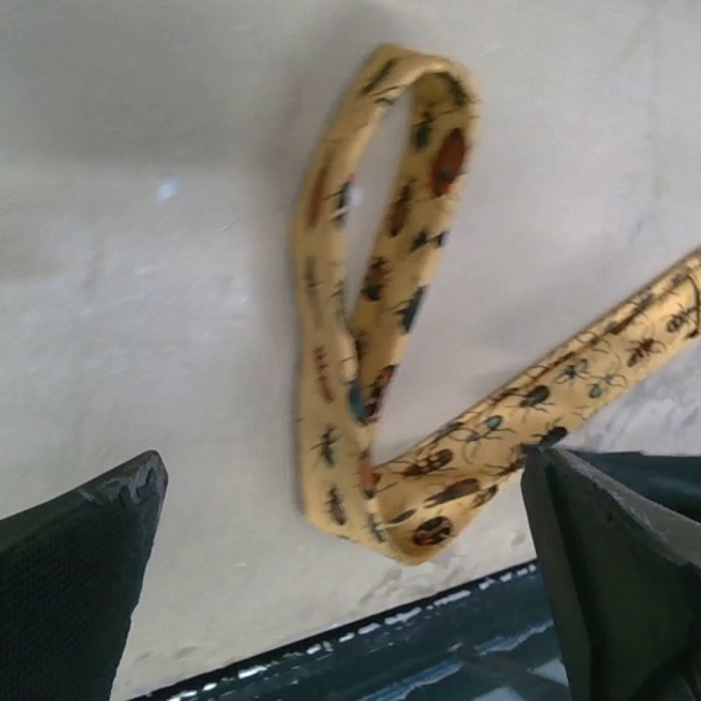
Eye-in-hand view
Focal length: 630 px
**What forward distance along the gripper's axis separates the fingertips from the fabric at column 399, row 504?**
67 mm

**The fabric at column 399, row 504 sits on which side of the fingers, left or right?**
right

